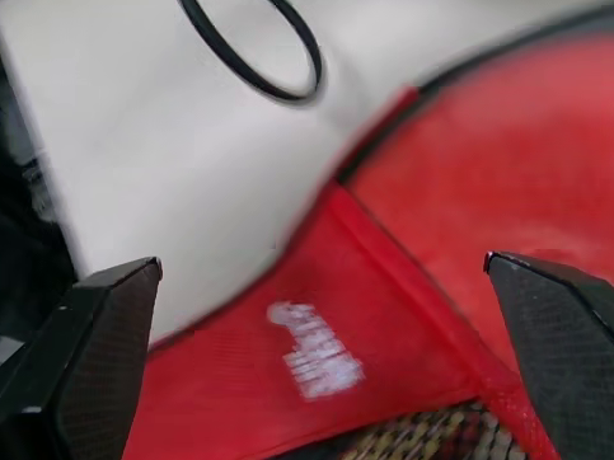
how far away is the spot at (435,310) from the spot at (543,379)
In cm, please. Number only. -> 7
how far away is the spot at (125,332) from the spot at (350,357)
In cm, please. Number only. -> 9
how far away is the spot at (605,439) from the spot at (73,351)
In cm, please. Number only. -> 7
